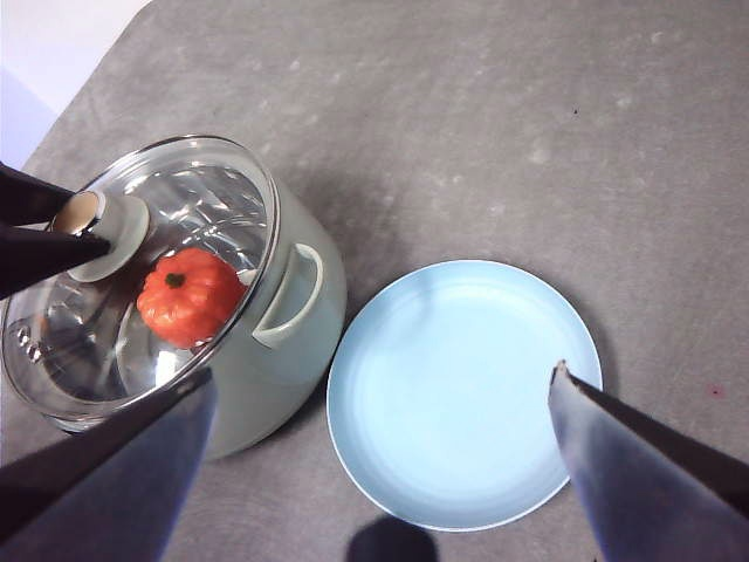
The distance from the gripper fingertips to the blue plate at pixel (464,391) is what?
27.5 centimetres
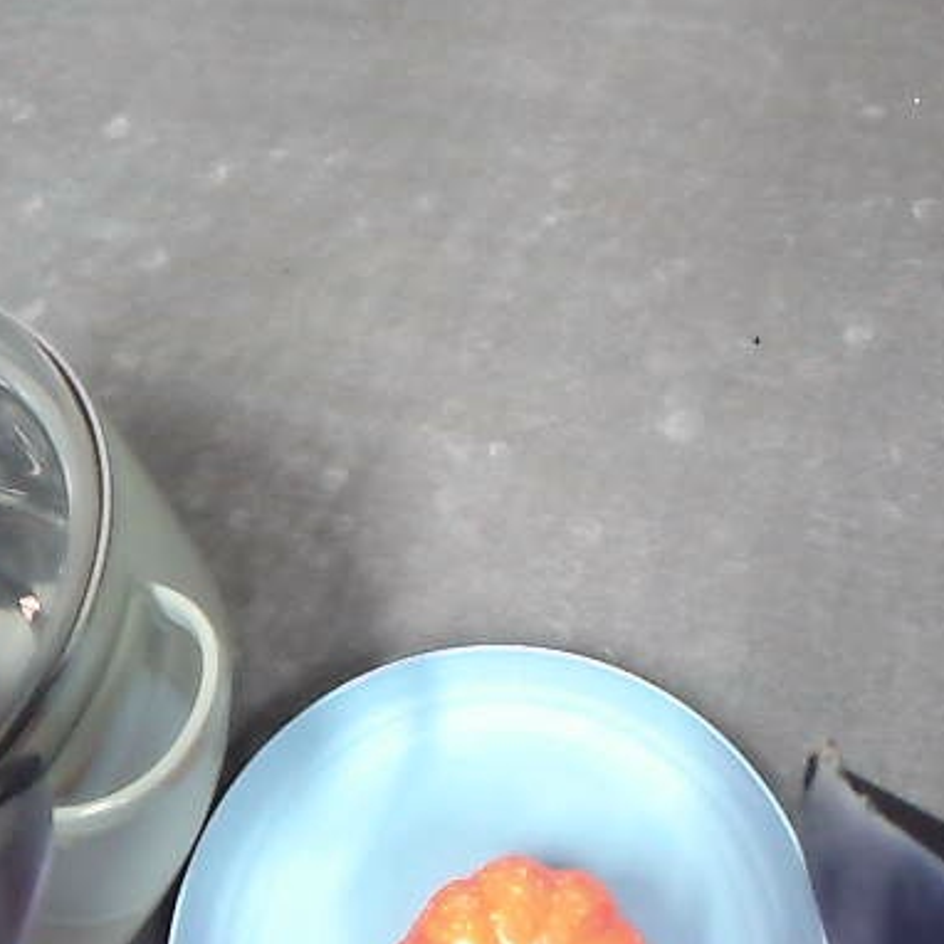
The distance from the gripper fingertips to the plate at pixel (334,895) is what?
25.3 centimetres
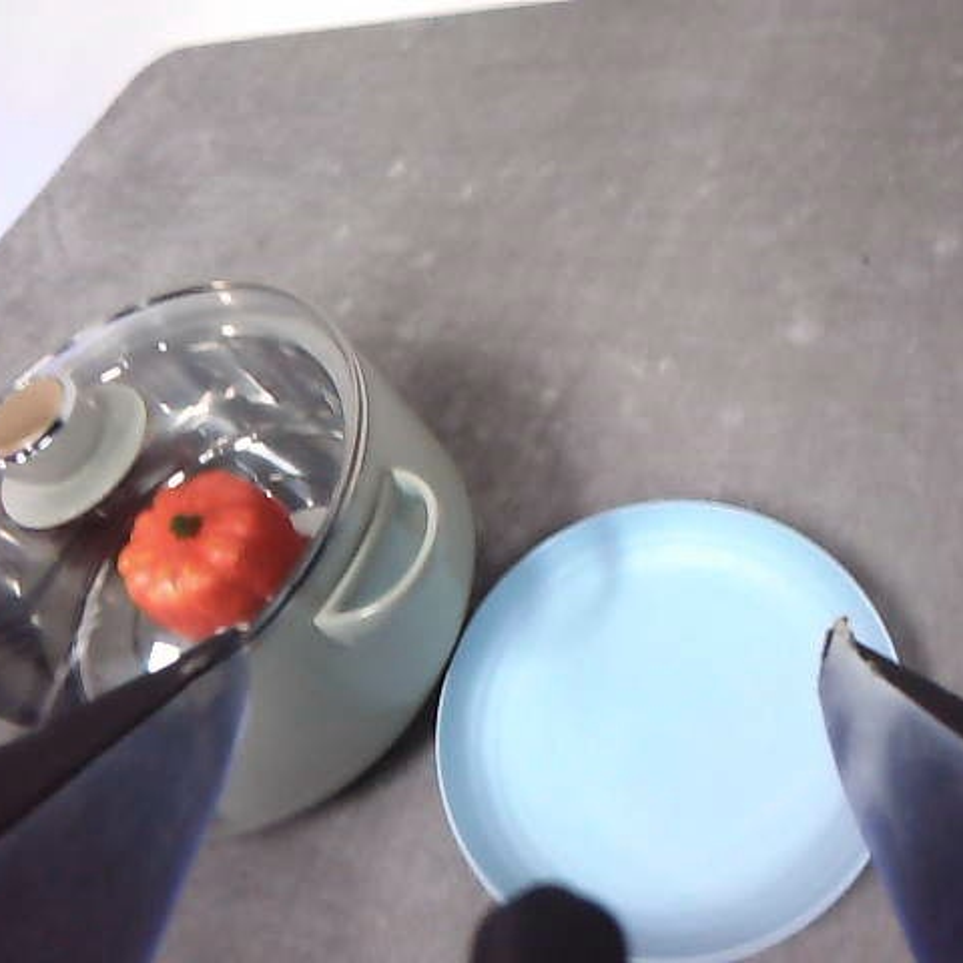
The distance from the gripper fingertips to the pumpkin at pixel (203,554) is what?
30.5 centimetres
